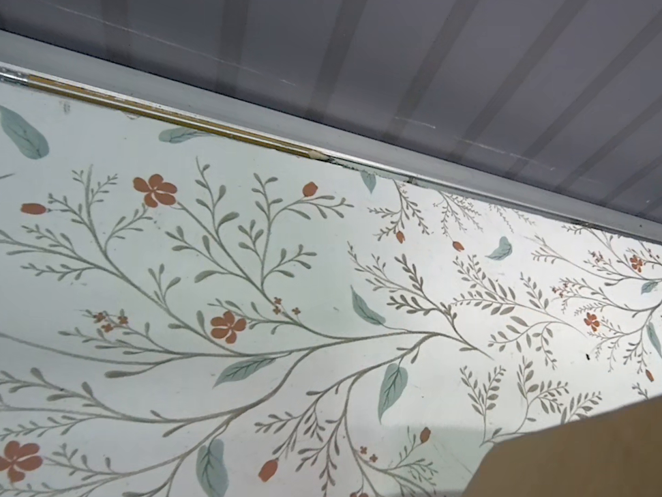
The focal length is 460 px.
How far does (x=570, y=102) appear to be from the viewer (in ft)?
1.029

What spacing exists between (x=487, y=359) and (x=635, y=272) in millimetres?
190

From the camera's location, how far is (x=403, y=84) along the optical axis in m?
0.316

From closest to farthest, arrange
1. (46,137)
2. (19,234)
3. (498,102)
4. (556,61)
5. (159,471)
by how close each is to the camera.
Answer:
(159,471), (19,234), (46,137), (556,61), (498,102)

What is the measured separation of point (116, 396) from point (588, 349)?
292mm

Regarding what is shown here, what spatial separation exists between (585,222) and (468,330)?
0.185 meters

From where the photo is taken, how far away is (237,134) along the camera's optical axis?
309mm

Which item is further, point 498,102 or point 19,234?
point 498,102

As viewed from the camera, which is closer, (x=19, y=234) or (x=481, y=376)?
(x=19, y=234)

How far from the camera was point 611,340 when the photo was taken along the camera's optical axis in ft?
1.036

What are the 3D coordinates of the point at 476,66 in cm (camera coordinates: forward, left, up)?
(29.9, -9.6, 11.0)

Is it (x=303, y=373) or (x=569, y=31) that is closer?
(x=303, y=373)

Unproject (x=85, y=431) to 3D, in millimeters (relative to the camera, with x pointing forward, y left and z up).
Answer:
(213, 98, -72)

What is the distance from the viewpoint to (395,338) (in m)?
0.268

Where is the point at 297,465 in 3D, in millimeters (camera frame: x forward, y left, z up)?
(225, 15, -99)

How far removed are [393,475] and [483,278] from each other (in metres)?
0.138

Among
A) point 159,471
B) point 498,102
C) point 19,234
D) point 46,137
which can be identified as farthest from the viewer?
point 498,102

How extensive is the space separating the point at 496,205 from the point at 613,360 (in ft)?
0.478

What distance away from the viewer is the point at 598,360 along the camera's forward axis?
0.995 ft

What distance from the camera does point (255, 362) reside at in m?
0.242

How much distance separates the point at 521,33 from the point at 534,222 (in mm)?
130

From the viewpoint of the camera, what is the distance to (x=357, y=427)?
24.0 centimetres

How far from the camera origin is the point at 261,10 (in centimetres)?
28.5
